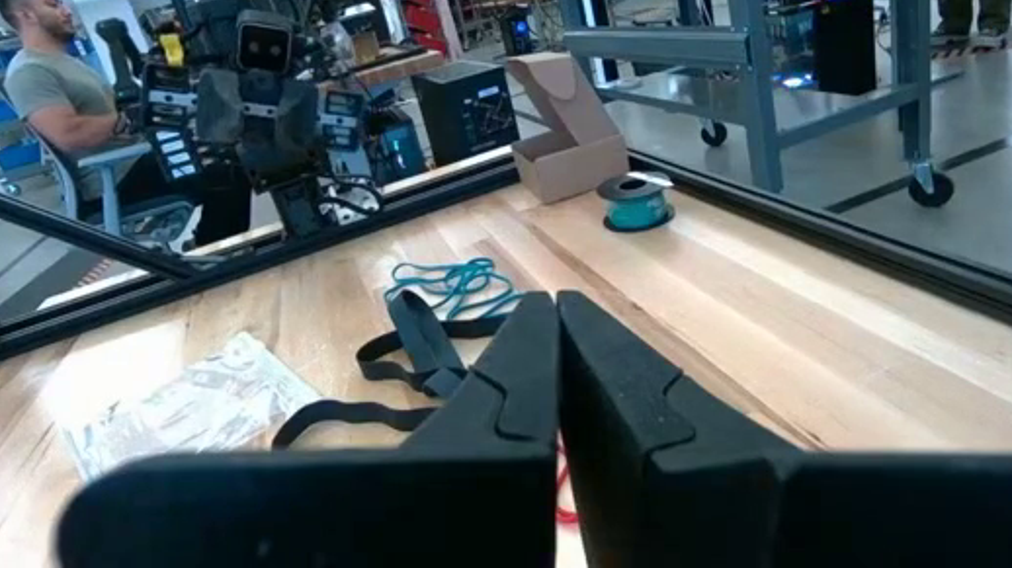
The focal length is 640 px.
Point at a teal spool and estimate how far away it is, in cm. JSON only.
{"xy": [639, 209], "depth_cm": 57.4}
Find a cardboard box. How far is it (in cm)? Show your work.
Pixel: (575, 157)
Opposite edges: (536, 53), (583, 192)
Size in the image = sqrt((583 - 536)^2 + (192 - 53)^2) = 147 px
True size: about 15.9 cm
Distance = focal length * true size / size in the image = 640 * 15.9 / 147 = 69.2 cm
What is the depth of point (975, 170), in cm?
214.5
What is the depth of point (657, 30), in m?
2.04
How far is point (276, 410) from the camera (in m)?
0.45
